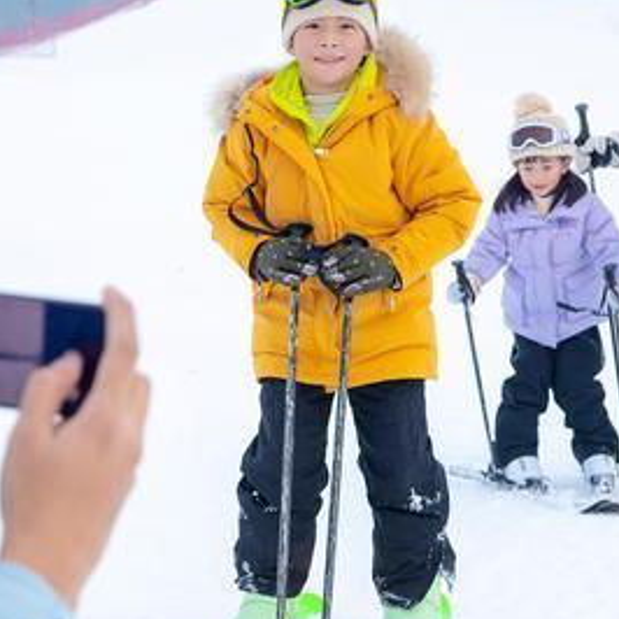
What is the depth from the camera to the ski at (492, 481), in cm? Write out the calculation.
Opposite edges: (446, 467), (549, 492)
True span across the view ≈ 38.9 cm
Span in pixels = √((549 - 446)² + (492 - 467)²) = 106 px
Focal length ≈ 1390 px
Distance from the camera = focal length · true span / span in pixels = 1390 · 38.9 / 106 = 510.1 cm
